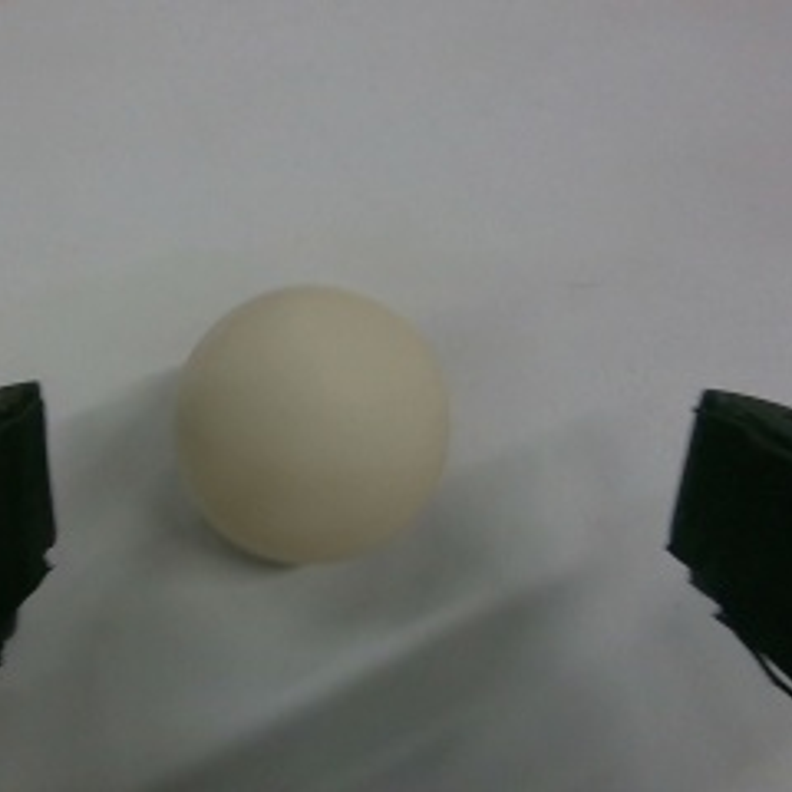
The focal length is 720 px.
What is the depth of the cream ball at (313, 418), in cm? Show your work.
Actual span ≈ 3.7 cm
Opposite edges: (313, 288), (313, 562)
Apparent span = 562 − 288 = 274 px
Depth = focal length × actual span / apparent span = 720 × 3.7 / 274 = 9.7 cm
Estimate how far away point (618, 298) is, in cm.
15.0
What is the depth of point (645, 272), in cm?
15.4
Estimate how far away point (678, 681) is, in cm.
10.9
